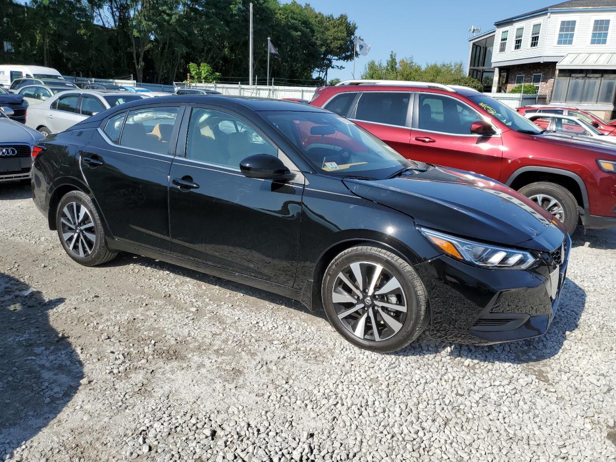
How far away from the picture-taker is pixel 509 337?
9.61 ft

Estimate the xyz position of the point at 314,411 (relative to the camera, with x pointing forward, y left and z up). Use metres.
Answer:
(2.65, -0.03, -1.01)

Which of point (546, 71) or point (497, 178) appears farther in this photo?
point (546, 71)

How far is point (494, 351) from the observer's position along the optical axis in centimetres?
337

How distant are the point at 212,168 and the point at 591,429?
2.97 m

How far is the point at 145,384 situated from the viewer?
2.83 meters

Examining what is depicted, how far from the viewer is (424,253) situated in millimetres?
2889

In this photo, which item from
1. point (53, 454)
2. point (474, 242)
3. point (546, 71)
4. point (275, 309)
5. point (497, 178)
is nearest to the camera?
point (53, 454)

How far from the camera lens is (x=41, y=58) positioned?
43031 mm

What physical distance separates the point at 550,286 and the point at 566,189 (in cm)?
311

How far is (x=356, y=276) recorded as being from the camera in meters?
3.12

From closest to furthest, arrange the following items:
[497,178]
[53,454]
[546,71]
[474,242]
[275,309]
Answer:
[53,454] → [474,242] → [275,309] → [497,178] → [546,71]

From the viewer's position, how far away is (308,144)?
3578mm

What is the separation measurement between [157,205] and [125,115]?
3.36 ft

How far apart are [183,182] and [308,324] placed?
4.84ft

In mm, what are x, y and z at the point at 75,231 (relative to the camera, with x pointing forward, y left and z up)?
(4539, 2218, -7)

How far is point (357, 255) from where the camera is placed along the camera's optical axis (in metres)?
3.08

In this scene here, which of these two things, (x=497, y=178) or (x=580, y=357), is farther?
(x=497, y=178)

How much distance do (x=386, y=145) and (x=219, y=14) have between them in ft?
152

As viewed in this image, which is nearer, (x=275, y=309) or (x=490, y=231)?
(x=490, y=231)

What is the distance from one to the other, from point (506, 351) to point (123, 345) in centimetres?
266

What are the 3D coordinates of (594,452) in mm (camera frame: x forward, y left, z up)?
(2398, -1447, -1116)

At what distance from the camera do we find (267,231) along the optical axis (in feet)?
11.2
